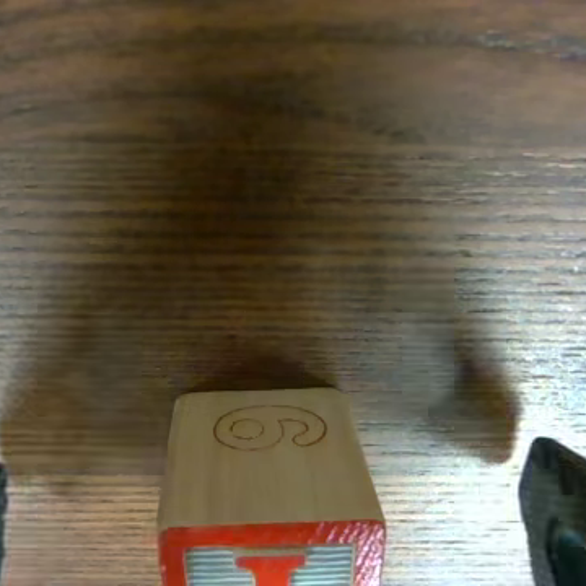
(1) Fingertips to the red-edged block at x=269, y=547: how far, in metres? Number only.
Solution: 0.027
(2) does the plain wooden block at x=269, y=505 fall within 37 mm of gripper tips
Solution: yes
